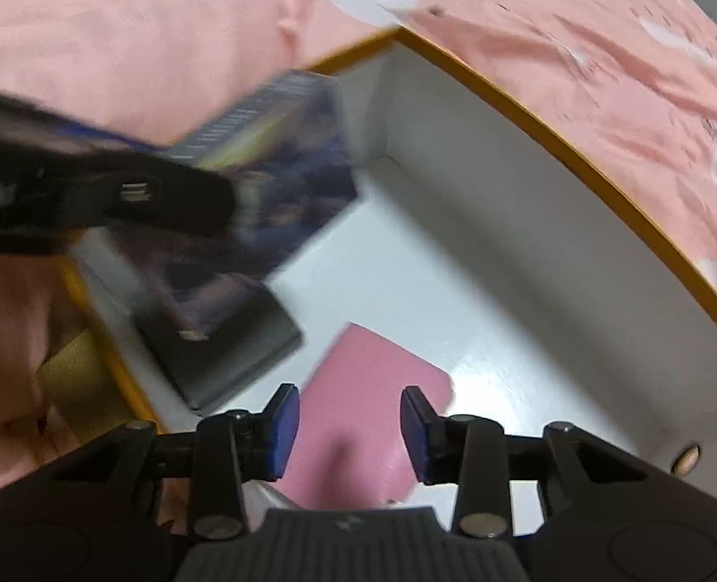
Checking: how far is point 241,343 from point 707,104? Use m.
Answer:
~0.597 m
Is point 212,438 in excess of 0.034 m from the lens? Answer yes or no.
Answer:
yes
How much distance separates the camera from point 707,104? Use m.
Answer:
0.408 m.
